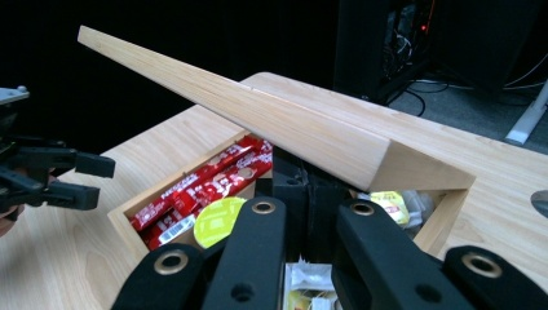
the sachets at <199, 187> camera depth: 26.9 centimetres.
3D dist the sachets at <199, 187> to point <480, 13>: 175.6 centimetres.
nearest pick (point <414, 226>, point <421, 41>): Point <414, 226>.
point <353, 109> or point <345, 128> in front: Point <345, 128>.
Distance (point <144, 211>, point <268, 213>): 23.3 centimetres.
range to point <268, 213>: 7.1 centimetres.
